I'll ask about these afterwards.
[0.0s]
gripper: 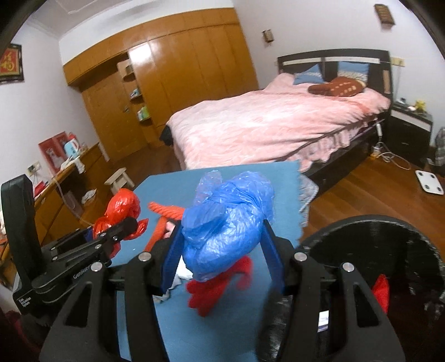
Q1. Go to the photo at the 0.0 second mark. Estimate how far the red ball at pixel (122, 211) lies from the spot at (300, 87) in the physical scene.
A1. 204.5 cm

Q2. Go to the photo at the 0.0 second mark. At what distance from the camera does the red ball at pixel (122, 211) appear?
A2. 16.5 cm

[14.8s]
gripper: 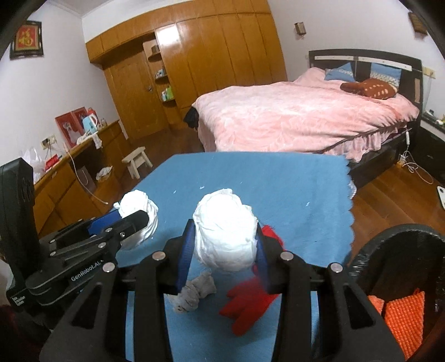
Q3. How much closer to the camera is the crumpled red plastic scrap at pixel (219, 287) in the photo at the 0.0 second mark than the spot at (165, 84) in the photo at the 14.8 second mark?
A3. 245.8 cm

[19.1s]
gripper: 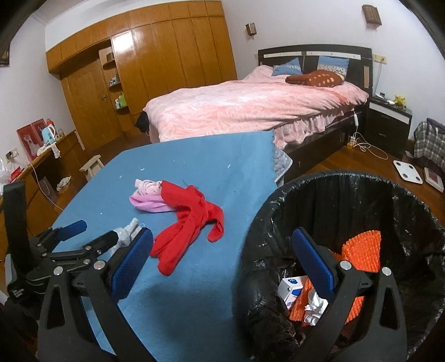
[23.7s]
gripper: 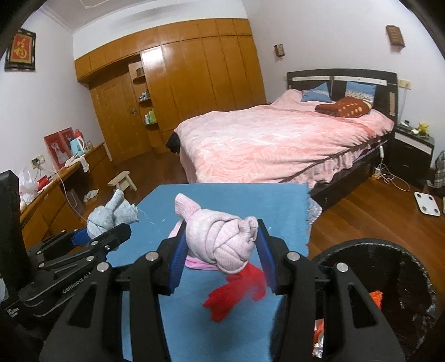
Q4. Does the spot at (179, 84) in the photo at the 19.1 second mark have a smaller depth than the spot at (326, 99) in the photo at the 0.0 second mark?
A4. nope

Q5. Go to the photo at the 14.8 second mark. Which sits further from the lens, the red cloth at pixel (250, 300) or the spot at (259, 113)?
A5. the spot at (259, 113)

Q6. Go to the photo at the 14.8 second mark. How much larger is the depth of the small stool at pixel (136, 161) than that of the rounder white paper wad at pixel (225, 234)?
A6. 165.4 cm

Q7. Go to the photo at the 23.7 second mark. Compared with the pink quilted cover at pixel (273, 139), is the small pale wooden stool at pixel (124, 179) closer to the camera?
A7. nope

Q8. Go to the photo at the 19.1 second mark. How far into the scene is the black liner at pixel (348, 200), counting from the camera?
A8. 24.5 cm

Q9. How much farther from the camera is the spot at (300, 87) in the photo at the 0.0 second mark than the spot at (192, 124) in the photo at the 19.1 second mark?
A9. 88.7 cm

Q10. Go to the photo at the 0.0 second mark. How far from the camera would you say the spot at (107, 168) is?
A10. 195.7 cm

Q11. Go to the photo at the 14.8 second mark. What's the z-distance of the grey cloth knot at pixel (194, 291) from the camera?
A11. 17.5 cm

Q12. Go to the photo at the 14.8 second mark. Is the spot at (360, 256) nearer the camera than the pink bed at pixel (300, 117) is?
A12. yep

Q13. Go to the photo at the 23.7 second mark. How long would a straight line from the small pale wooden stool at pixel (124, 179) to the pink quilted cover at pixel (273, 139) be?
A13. 172.2 cm

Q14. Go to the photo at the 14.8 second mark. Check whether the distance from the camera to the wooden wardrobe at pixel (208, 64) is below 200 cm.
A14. nope

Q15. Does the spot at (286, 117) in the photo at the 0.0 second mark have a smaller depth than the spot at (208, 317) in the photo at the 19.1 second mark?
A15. nope

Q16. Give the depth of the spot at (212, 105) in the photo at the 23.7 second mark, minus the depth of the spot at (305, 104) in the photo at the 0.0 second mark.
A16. 209.6 cm

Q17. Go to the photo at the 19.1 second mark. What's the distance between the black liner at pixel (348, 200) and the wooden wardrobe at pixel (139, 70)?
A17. 329.2 cm

